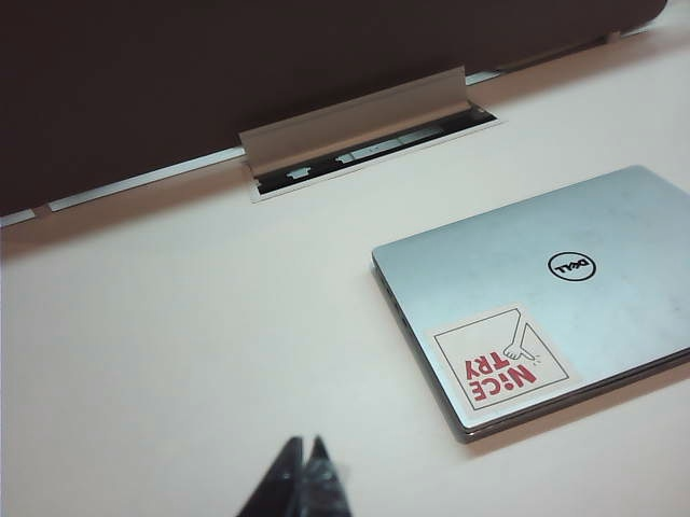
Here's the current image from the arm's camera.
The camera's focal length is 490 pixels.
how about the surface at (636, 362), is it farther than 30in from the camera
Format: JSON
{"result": false}
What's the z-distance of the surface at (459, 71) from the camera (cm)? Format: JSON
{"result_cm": 78.1}
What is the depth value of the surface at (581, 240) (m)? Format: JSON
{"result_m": 0.476}
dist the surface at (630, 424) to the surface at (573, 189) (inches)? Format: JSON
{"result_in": 10.9}
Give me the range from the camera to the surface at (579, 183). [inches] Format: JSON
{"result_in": 21.5}
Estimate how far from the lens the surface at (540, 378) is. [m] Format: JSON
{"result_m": 0.370}
